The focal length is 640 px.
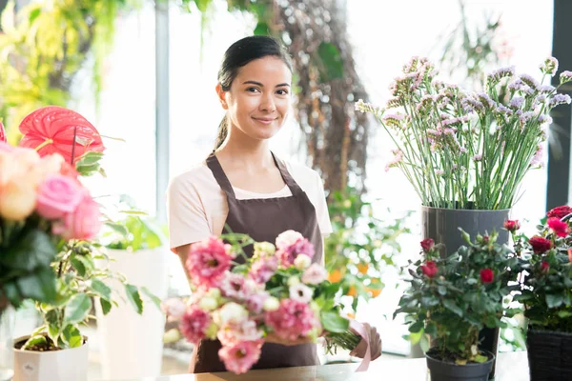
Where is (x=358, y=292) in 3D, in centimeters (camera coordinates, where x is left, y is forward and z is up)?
(-13, 110, -18)

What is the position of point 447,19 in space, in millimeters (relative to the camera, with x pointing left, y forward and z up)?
(-745, 2936, 789)

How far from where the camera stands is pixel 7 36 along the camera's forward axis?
302cm

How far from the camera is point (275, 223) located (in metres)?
1.68

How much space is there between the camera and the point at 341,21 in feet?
9.82

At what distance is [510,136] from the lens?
1.28 metres

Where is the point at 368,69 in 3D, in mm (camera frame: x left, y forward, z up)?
(-400, 3088, 589)

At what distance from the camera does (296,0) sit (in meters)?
2.92

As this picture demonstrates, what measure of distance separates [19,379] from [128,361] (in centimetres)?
200

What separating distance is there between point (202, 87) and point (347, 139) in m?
1.18

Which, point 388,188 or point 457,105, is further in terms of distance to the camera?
point 388,188

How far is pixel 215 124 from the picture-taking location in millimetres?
3947

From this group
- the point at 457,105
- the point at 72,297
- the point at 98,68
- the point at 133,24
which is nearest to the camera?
the point at 72,297

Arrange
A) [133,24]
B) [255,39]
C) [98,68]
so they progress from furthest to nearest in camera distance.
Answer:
[133,24]
[98,68]
[255,39]

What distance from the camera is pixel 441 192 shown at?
137 centimetres

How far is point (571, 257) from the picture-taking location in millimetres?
1074

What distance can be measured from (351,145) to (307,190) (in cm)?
129

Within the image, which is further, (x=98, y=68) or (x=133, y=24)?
(x=133, y=24)

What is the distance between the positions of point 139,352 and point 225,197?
1670mm

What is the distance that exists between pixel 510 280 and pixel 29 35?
2.68 metres

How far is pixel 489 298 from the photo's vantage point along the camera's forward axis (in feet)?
3.47

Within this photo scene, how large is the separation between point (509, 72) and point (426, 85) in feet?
0.54

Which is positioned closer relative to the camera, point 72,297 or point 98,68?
point 72,297
